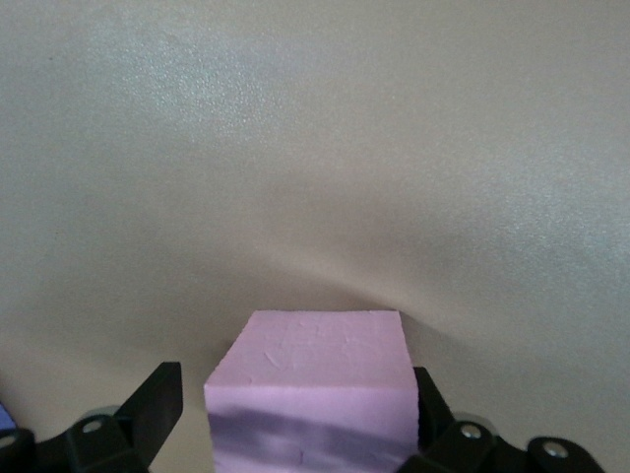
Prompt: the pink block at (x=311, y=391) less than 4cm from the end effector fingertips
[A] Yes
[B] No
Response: B

